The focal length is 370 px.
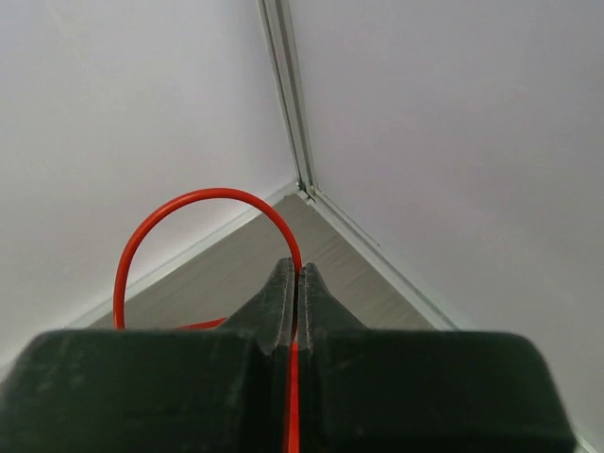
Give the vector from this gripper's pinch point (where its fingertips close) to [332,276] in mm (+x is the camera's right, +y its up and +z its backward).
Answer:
(52, -67, -479)

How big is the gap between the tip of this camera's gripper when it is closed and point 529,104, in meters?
0.255

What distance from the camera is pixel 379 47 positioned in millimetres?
395

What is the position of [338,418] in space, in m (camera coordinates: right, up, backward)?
(0.003, -0.016, -0.030)

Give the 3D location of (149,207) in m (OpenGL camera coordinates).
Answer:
(-0.253, 0.031, -0.607)

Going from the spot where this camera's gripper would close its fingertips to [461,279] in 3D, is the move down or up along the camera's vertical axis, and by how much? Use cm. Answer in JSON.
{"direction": "down", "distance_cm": 5.5}

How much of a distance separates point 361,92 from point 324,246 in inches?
11.39

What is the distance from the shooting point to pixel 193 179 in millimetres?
627

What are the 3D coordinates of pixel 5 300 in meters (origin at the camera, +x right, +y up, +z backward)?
(-0.452, -0.113, -0.554)

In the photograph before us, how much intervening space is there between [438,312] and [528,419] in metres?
0.580

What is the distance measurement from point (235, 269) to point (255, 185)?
0.557 feet

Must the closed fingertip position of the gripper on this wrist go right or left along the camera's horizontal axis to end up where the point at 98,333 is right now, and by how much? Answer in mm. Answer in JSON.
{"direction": "left", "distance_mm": 17}

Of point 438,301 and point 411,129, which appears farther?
point 438,301

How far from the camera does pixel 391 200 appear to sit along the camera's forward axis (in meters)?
0.549

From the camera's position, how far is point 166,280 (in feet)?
2.204

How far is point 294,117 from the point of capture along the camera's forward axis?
64.6 cm

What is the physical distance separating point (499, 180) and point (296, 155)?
428 millimetres

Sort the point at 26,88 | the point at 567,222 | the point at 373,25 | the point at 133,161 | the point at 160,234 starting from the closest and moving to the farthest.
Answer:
the point at 567,222
the point at 373,25
the point at 26,88
the point at 133,161
the point at 160,234

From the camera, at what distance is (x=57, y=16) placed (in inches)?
15.42

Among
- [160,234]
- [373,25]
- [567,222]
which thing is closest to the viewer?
[567,222]

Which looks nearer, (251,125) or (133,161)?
(133,161)

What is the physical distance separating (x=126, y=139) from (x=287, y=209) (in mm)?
317

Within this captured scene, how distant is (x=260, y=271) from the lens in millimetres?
654

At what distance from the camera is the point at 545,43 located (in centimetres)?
25.6

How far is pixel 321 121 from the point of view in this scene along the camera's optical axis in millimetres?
603

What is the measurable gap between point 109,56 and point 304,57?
258mm

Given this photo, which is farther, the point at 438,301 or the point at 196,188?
the point at 196,188
